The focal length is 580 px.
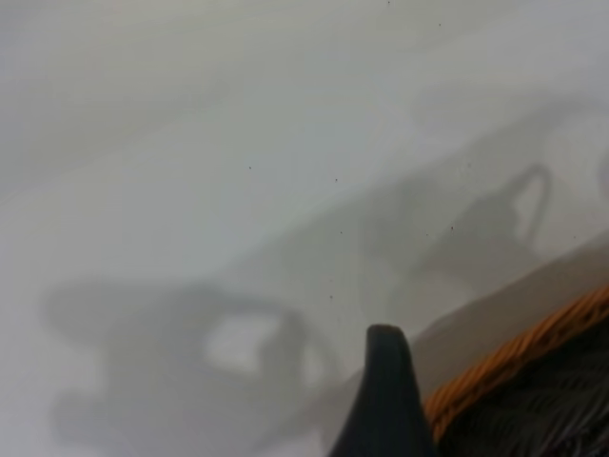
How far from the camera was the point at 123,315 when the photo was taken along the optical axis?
1.119 feet

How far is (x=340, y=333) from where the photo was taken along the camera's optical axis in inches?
14.27

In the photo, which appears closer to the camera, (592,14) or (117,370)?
(117,370)

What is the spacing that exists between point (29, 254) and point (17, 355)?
5.7cm

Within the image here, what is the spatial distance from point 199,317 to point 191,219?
0.060 m

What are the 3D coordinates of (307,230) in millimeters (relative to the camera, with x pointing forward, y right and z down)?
(370, -2, -3)

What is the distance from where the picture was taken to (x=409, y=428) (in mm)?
87

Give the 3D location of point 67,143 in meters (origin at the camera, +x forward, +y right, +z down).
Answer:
(0.350, -0.145, -0.055)

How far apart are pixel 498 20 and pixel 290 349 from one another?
0.269 m

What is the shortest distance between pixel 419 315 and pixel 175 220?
0.163m

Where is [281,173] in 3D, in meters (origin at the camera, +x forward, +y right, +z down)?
(0.372, -0.019, -0.040)

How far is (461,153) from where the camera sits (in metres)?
0.391

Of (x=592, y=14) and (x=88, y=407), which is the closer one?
(x=88, y=407)

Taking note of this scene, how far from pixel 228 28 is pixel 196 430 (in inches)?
9.92

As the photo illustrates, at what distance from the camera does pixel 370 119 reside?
38.6cm

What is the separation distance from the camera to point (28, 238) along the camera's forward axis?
33.8 cm

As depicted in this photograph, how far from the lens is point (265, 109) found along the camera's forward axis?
14.83 inches

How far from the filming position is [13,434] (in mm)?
320

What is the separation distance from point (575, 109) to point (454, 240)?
13.1 cm

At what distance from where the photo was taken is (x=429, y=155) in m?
0.387
